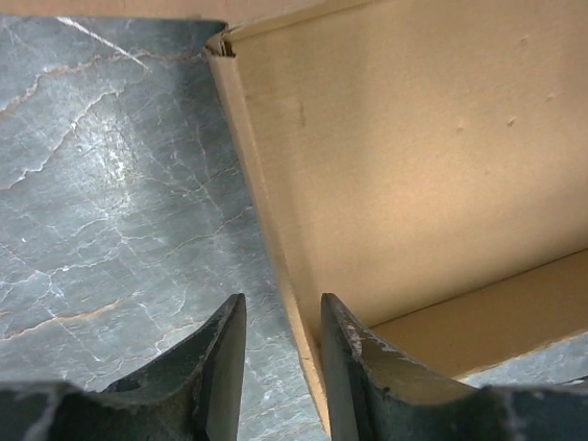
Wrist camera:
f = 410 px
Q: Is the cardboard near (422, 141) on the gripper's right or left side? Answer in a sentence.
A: The cardboard near (422, 141) lies to the gripper's right.
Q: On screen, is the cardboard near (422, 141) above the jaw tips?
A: Yes.
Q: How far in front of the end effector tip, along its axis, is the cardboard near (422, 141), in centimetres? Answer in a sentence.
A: In the gripper's forward direction, the gap from the tips to the cardboard near (422, 141) measures 9.1cm.
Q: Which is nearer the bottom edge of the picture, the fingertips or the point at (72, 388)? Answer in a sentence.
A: The point at (72, 388) is closer to the bottom edge than the fingertips.
